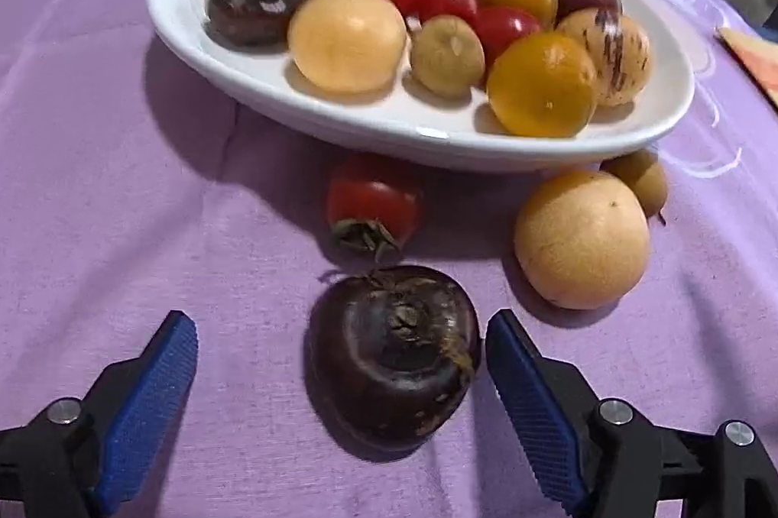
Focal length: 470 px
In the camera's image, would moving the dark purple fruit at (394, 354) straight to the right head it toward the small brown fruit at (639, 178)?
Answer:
yes
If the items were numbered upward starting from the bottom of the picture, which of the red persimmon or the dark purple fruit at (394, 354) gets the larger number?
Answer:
the red persimmon
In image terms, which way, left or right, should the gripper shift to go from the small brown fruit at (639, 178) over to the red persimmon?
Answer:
left
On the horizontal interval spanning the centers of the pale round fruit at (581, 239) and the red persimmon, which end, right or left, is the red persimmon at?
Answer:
left
